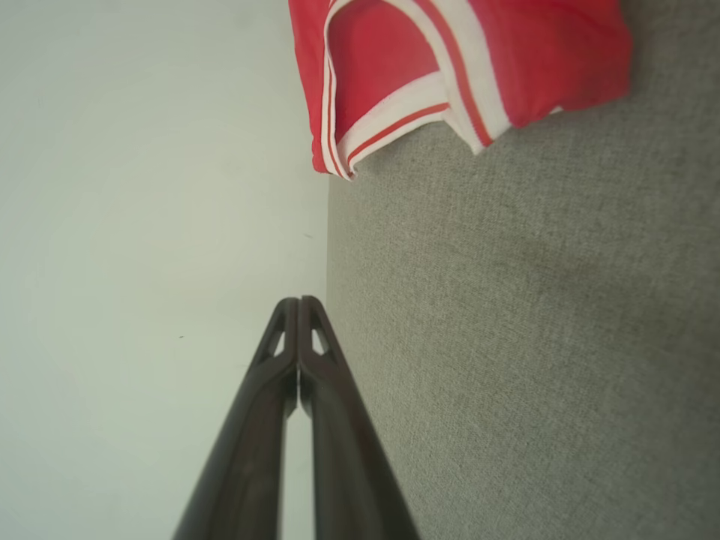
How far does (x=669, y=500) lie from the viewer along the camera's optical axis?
0.148 meters

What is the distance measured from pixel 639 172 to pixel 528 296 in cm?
7.5

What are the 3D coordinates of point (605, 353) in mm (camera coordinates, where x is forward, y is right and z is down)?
(172, 108, 37)

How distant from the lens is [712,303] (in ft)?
0.453

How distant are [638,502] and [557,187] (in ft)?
0.471

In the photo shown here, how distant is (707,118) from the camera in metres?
0.138

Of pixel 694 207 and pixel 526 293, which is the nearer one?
pixel 694 207

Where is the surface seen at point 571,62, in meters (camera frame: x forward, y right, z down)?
(0.132, 0.068, -0.067)

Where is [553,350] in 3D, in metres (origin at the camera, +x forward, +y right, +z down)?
(0.196, 0.097, 0.041)

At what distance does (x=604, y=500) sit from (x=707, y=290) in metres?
0.104

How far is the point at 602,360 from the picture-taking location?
0.570 feet

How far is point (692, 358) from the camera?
0.143 metres

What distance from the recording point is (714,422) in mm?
136

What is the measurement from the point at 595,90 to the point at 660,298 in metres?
0.082

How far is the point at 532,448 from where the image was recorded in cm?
20.3

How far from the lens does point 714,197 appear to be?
13.7 centimetres

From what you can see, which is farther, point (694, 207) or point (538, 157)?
point (538, 157)

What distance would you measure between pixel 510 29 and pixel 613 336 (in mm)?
129

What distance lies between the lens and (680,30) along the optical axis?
14.3 centimetres

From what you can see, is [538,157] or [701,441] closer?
[701,441]

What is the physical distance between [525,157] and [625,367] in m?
0.111
